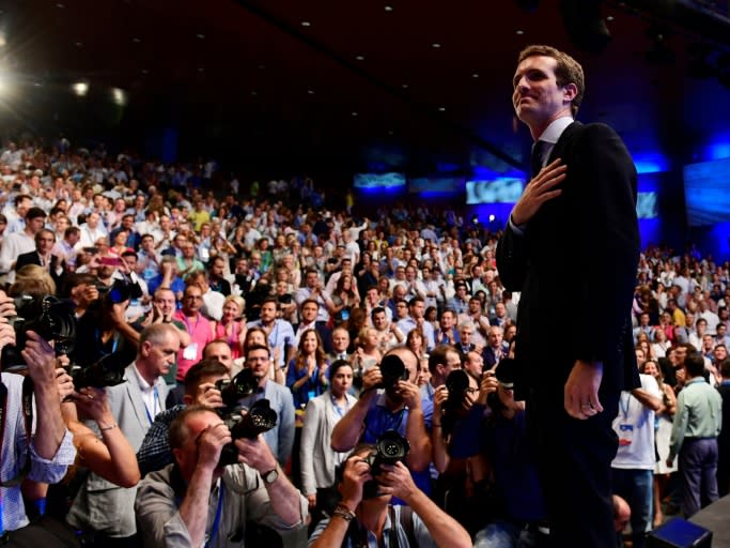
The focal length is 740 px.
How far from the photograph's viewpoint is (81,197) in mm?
8715

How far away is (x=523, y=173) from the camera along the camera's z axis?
61.9 feet

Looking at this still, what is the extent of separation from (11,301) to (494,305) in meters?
7.74

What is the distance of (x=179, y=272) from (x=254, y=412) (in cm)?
503

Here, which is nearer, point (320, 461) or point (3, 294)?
point (3, 294)

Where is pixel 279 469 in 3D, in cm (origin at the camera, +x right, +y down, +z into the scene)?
(-26, 60, 227)

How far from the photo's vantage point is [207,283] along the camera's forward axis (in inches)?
268

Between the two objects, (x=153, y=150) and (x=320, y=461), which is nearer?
(x=320, y=461)

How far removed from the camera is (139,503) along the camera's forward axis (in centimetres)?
226

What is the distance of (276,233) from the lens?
11209mm

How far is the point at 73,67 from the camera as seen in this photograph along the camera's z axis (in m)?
12.8

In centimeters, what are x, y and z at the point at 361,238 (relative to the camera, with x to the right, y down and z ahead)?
(-5, -57, 1192)

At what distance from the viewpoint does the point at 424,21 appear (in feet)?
33.2

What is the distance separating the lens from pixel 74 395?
213 centimetres

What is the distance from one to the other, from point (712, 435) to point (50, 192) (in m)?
7.28

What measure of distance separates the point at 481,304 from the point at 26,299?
7453 mm

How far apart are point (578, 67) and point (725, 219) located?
56.9ft

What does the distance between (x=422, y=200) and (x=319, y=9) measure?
31.9 ft

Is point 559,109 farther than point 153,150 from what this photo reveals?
No

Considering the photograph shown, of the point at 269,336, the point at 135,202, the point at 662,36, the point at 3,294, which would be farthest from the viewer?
the point at 135,202

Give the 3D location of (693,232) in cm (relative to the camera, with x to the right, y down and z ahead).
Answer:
(805, -101, 1811)

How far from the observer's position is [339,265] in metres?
9.13

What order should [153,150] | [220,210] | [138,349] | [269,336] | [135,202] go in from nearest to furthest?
[138,349], [269,336], [135,202], [220,210], [153,150]
